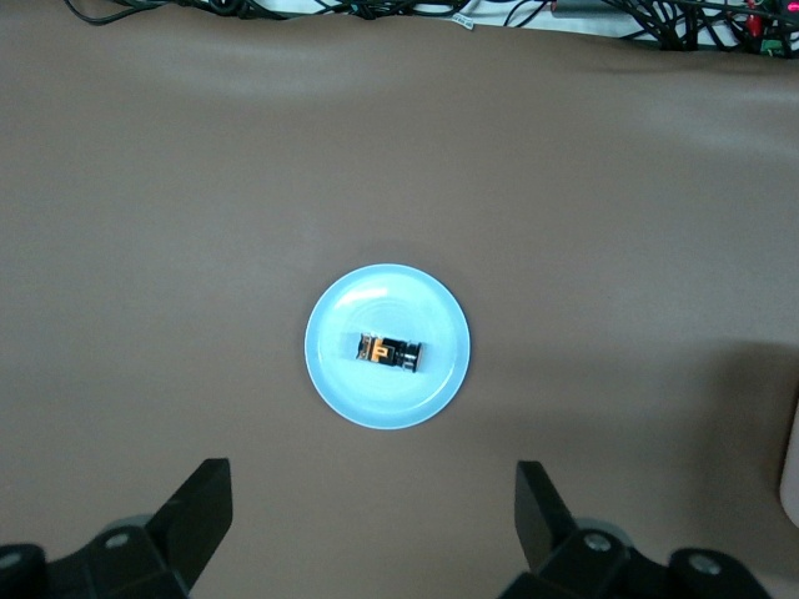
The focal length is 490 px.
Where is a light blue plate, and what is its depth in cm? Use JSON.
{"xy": [397, 302], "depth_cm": 55.9}
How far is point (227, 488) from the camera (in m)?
0.15
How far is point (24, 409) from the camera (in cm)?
58.3
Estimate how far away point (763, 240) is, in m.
0.55
